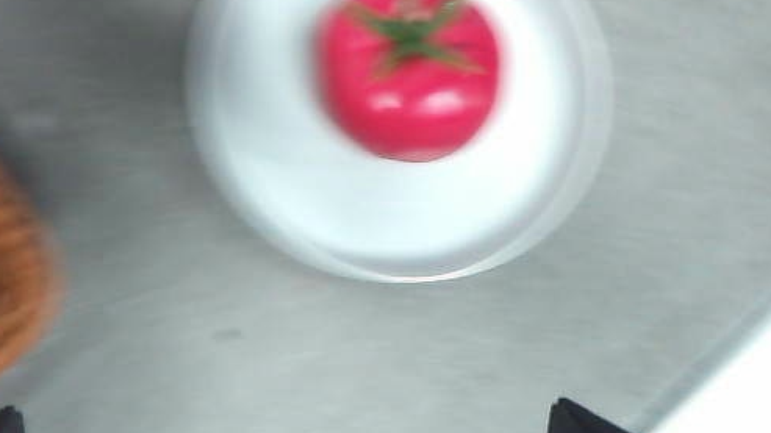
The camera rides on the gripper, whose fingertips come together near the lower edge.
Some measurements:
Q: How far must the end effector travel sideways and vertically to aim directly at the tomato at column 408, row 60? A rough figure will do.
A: right by 5 cm / up by 4 cm
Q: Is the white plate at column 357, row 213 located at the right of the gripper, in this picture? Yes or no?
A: yes
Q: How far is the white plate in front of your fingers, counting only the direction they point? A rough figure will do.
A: 22 cm
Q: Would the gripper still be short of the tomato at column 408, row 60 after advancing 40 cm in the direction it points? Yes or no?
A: no
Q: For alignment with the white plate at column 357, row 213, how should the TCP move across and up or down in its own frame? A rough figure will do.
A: right by 3 cm / down by 3 cm
